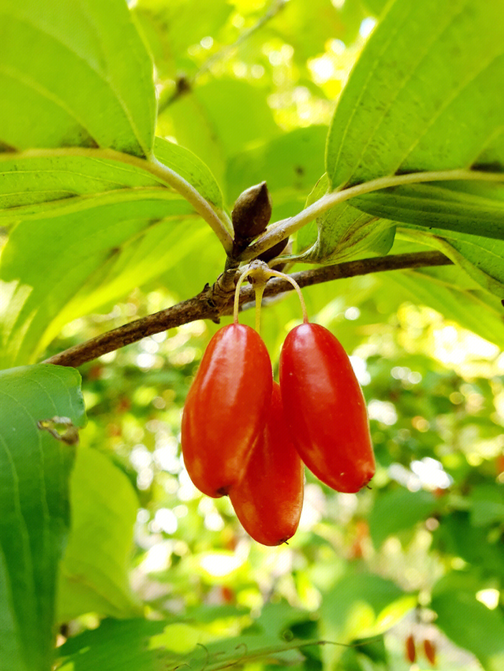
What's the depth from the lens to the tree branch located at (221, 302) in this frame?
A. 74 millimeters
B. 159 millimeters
A.
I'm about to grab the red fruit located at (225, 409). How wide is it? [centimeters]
0.7 centimeters.
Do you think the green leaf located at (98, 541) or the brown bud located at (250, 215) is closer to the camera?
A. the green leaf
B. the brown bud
B.
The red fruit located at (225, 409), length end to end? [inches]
0.6 inches.
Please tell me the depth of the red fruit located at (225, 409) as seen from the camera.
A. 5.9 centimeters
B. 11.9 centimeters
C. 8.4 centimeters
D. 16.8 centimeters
A.
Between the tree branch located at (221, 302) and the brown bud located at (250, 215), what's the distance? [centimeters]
1.0 centimeters.
